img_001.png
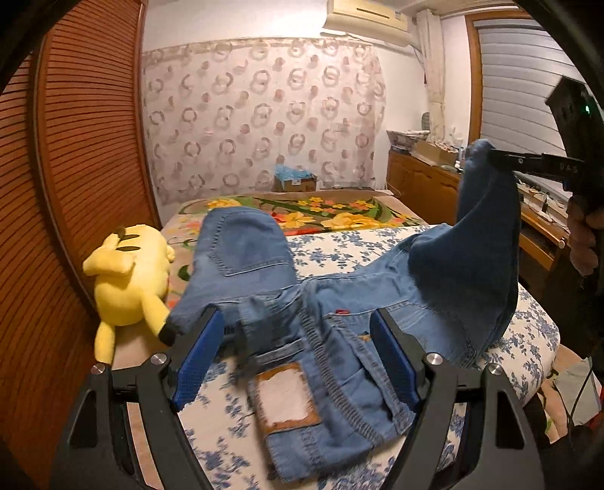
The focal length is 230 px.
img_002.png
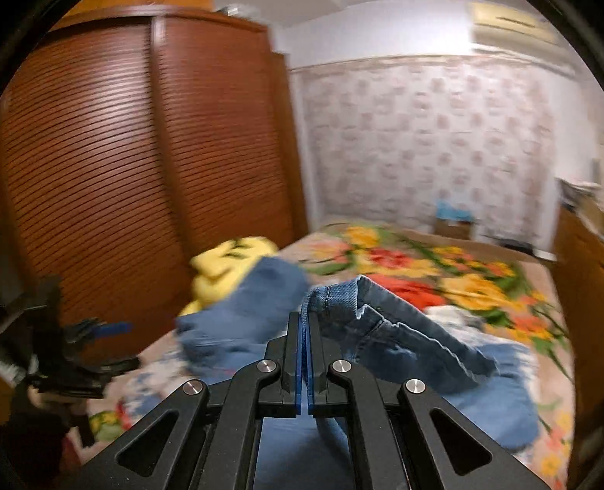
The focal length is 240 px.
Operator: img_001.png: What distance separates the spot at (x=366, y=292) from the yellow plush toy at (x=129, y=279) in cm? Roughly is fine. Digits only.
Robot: 52
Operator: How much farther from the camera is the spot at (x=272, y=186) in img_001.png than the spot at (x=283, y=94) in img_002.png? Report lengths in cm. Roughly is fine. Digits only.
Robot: 80
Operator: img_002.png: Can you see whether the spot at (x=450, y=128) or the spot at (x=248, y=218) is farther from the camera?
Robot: spot at (x=450, y=128)
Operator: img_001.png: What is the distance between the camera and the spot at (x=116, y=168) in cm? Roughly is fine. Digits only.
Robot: 70
